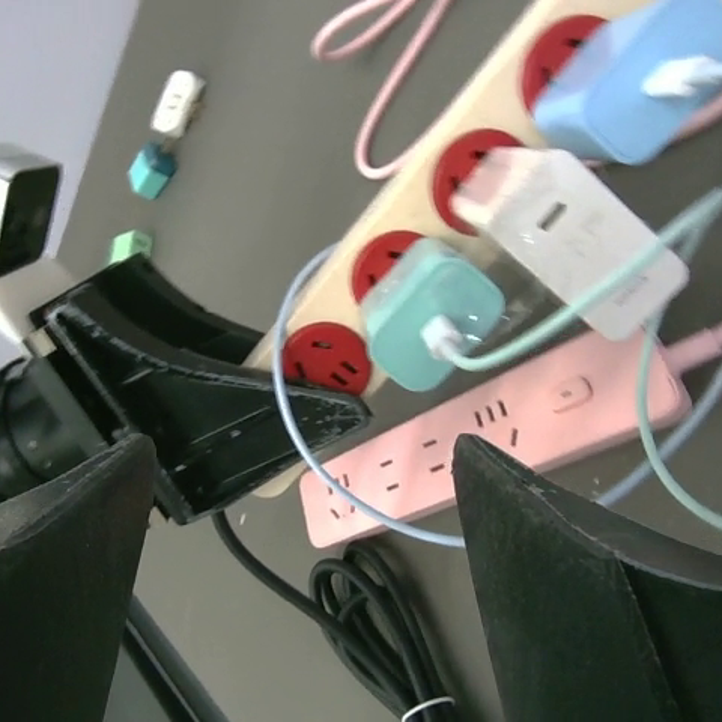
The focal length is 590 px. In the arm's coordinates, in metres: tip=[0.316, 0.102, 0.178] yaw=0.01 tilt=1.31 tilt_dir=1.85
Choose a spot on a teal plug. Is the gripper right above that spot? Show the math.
Teal plug: pixel (433, 282)
Spot straight below the gripper: (565, 497)
Error right in the picture ~ 0.021 m (measured parallel to the ground, though from here the point appears left of the landing spot)
Error up in the picture ~ 0.051 m
Picture right, in the arm's axes = (cos(yaw), sin(yaw)) = (cos(0.01), sin(0.01)) = (1.000, 0.010)
Picture up, in the arm's axes = (-sin(yaw), cos(yaw)) = (-0.010, 1.000)
Move = error right * picture right + error up * picture up = 0.021 * (1.000, 0.010) + 0.051 * (-0.010, 1.000) = (0.020, 0.051) m
New position = tip + move = (0.316, 0.102) + (0.020, 0.051) = (0.336, 0.153) m
Distance to move = sqrt(0.020**2 + 0.051**2) = 0.055 m
Lined up (within 0.02 m)? 0.055 >= 0.02, so no
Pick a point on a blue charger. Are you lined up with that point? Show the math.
Blue charger: pixel (594, 113)
Spot straight below the gripper: (565, 497)
Error right in the picture ~ 0.071 m
Error up in the picture ~ 0.087 m
Picture right, in the arm's axes = (cos(yaw), sin(yaw)) = (cos(0.01), sin(0.01)) = (1.000, 0.010)
Picture up, in the arm's axes = (-sin(yaw), cos(yaw)) = (-0.010, 1.000)
Move = error right * picture right + error up * picture up = 0.071 * (1.000, 0.010) + 0.087 * (-0.010, 1.000) = (0.070, 0.088) m
New position = tip + move = (0.316, 0.102) + (0.070, 0.088) = (0.386, 0.190) m
Distance to move = sqrt(0.070**2 + 0.088**2) = 0.112 m
Lined up (within 0.02 m)? 0.112 >= 0.02, so no
